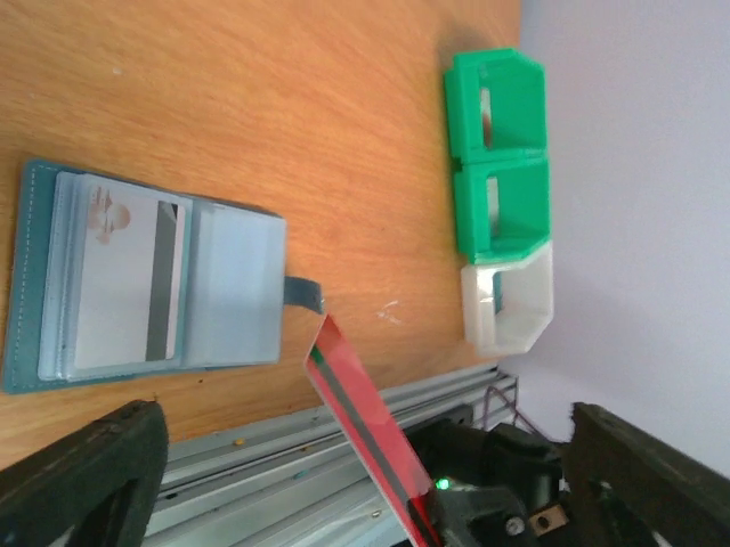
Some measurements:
Is the arm lined up on the card holder seen at (234, 285), give or take 0.05 m? (yes/no)
no
Is the arm lined up on the dark-striped red card seen at (367, 427), give or take 0.01 m? (yes/no)
no
gripper to the pale grey card seen at (114, 280): go left or go right?
left
how far ahead of the gripper tips is the card holder seen at (234, 285) along its axis
0.171 m
